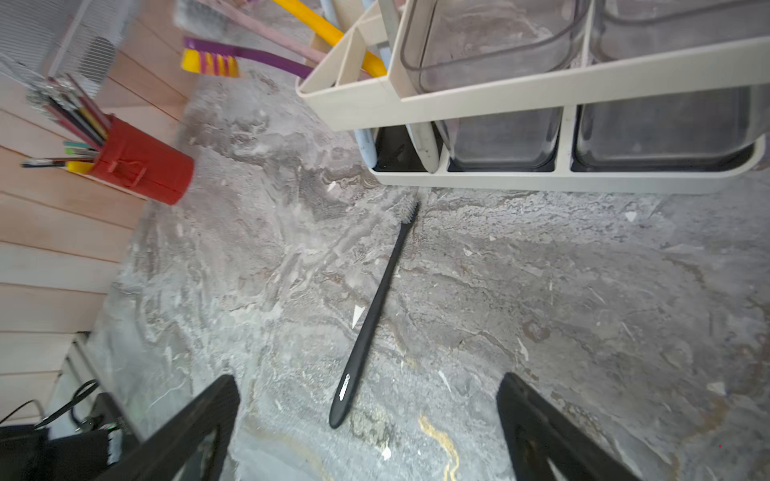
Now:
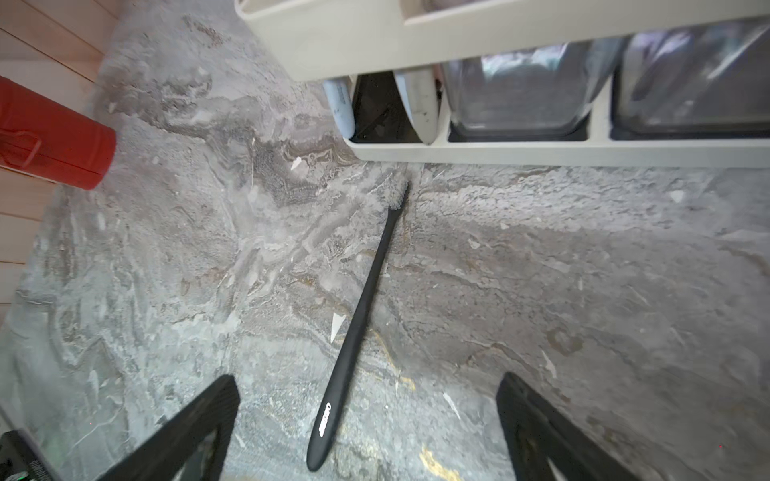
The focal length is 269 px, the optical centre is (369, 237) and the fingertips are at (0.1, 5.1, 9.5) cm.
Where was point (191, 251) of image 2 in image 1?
[247, 254]
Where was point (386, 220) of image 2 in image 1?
[399, 232]
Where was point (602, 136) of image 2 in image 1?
[565, 168]
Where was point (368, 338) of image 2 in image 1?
[381, 326]
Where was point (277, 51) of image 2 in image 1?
[320, 114]
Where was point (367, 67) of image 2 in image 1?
[380, 124]
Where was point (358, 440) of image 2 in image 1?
[370, 406]
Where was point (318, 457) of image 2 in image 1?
[338, 417]
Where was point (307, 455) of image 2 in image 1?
[329, 417]
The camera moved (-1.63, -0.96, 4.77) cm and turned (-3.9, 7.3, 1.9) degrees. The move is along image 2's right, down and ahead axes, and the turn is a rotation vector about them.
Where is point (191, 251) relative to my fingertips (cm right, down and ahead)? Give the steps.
In image 1: (247, 254)
Lens distortion: small
With the camera's turn undone = (247, 254) rotated by (3.9, -7.3, -1.9) degrees = (204, 241)
Disparity in x = 204 - 191 = 13 px
Pixels from centre = 204 - 369 = -165 px
Depth = (focal length * move right - pixels from centre * move ahead) / disparity = (269 * (-1.63) - (-165) * 4.77) / 13 = (-438.47 - (-787.05)) / 13 = 348.58 / 13 = 26.8 cm
Right of the camera = (x - centre x) * depth / focal length = (191 - 369) * 26.8 / 269 = -17.7 cm
Down from the camera = (y - centre y) * depth / focal length = (251 - 237) * 26.8 / 269 = 1.4 cm
From the fingertips = (right, down, depth) - fingertips = (-17.7, 1.4, 26.8) - (0.1, 5.1, 9.5) = (-17.8, -3.7, 17.3) cm
Is that point where the fingertips would close? no
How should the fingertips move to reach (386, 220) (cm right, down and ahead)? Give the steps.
In image 1: (399, 232)
Lens distortion: small
With the camera's turn undone = (399, 232) rotated by (3.9, -7.3, -1.9) degrees = (364, 213)
Disparity in x = 364 - 386 = -22 px
Pixels from centre = 364 - 369 = -5 px
Depth = (focal length * move right - pixels from centre * move ahead) / disparity = (269 * (-1.63) - (-5) * 4.77) / (-22) = (-438.47 - (-23.85)) / (-22) = -414.62 / (-22) = 18.8 cm
Right of the camera = (x - centre x) * depth / focal length = (386 - 369) * 18.8 / 269 = 1.2 cm
Down from the camera = (y - centre y) * depth / focal length = (220 - 237) * 18.8 / 269 = -1.2 cm
From the fingertips = (right, down, depth) - fingertips = (1.2, -1.2, 18.8) - (0.1, 5.1, 9.5) = (1.1, -6.3, 9.3) cm
Is that point where the fingertips would close? no
